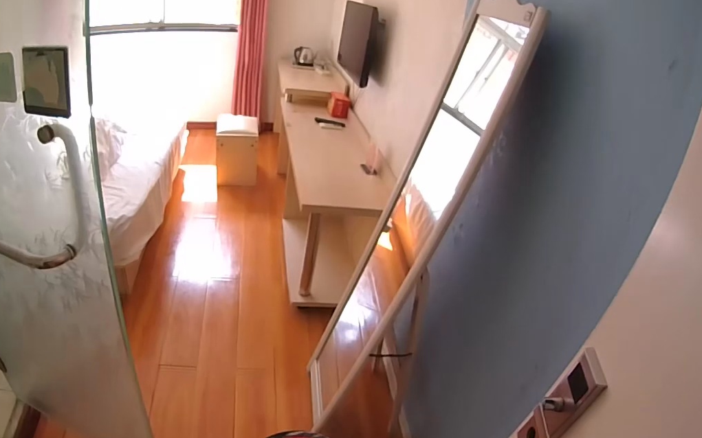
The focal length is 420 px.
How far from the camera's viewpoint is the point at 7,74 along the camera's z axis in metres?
0.469

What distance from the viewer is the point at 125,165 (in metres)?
1.905

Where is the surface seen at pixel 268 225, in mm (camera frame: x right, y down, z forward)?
(-490, 40, 2484)

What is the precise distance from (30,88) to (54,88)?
0.232ft

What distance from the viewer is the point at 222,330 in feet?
5.730

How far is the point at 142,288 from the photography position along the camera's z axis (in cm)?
182.2

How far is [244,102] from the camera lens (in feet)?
10.390

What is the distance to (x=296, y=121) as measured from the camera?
2.391m

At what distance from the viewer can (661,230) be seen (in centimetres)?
46.5

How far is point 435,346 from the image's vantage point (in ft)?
4.353

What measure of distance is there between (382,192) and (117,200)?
1.188 metres

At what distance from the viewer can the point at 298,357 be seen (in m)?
1.670

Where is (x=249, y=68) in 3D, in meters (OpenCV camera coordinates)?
(-0.754, -1.197, 3.103)

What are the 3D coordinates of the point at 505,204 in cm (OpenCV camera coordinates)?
(39.6, -4.3, 103.6)
